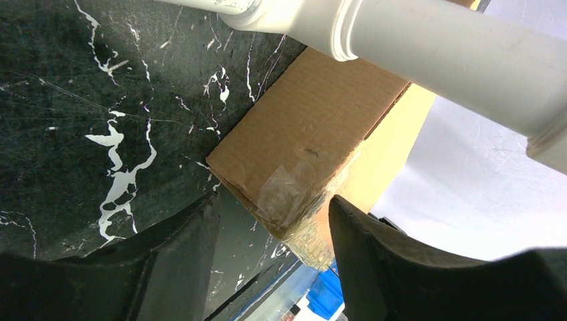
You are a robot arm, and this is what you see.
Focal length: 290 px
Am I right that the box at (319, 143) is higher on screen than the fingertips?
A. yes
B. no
A.
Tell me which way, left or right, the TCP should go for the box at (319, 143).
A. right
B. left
A.
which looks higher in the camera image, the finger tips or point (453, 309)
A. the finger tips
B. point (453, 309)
A.
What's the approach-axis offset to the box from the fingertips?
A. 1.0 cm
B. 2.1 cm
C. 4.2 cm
B.
